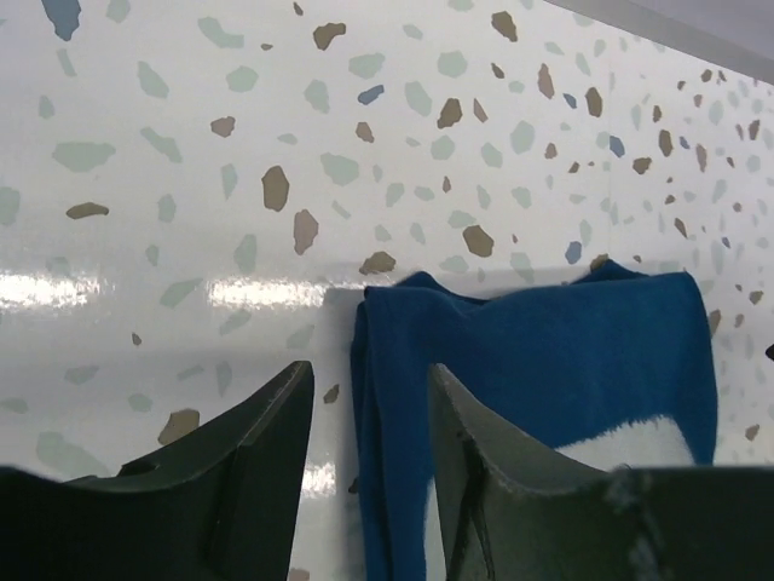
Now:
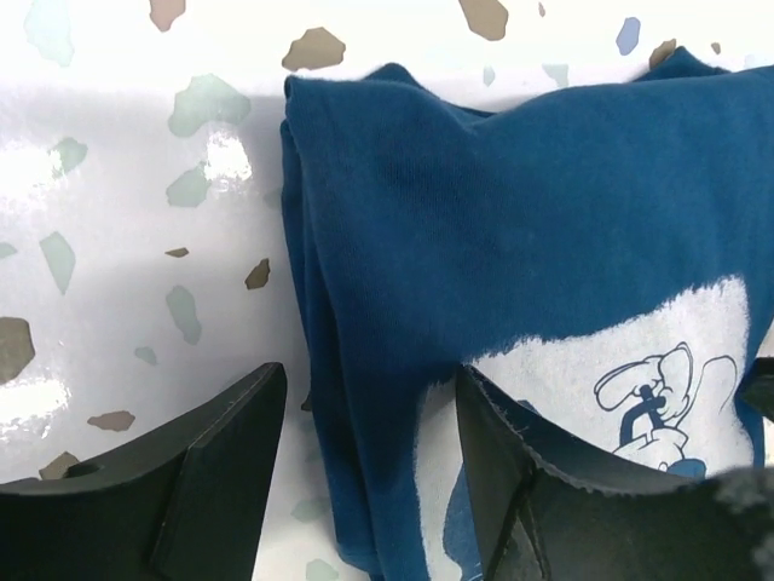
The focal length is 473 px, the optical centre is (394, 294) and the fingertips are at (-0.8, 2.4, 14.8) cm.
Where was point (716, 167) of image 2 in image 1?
[634, 339]
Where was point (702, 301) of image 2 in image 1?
[639, 433]
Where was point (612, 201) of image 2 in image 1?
[557, 359]
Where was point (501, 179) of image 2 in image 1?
[484, 345]
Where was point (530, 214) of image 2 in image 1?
[503, 366]
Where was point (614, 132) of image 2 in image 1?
[556, 316]
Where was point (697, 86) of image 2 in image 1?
[614, 287]
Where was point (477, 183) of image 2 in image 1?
[469, 346]
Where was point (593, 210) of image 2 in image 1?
[545, 364]
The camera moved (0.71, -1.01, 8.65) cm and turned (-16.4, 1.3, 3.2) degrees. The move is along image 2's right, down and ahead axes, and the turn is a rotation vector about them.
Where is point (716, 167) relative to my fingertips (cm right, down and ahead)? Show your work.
In image 1: (634, 339)
Lens distortion: small
Without the rotation = (634, 339) rotated by (16.4, -1.3, -3.2) degrees = (623, 189)
Parallax in x = 623 - 716 = -93 px
Pixels from centre = 623 - 394 = 229 px
Depth = (focal length × move right - pixels from centre × move ahead) / parallax = (473 × 0.71 - 229 × 8.65) / (-93) = (335.83 - 1980.85) / (-93) = -1645.02 / (-93) = 17.7 cm
Right of the camera ≈ 12.3 cm
Down from the camera ≈ -4.8 cm
Offset = (right, down, depth) - fingertips = (12.3, -4.8, 17.7) - (-0.8, 2.4, 14.8) = (13.1, -7.2, 2.9) cm
Between the fingers? no
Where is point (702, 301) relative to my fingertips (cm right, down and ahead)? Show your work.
In image 1: (639, 433)
Lens distortion: small
Without the rotation = (639, 433) rotated by (16.4, -1.3, -3.2) degrees = (620, 280)
Parallax in x = 620 - 702 = -82 px
Pixels from centre = 620 - 394 = 226 px
Depth = (focal length × move right - pixels from centre × move ahead) / parallax = (473 × 0.71 - 226 × 8.65) / (-82) = (335.83 - 1954.9) / (-82) = -1619.07 / (-82) = 19.7 cm
Right of the camera = (x - centre x) × depth / focal length = (702 - 394) × 19.7 / 473 = 12.8 cm
Down from the camera = (y - centre y) × depth / focal length = (301 - 294) × 19.7 / 473 = 0.3 cm
Offset = (right, down, depth) - fingertips = (12.8, 0.3, 19.7) - (-0.8, 2.4, 14.8) = (13.6, -2.1, 4.9) cm
Between the fingers? no
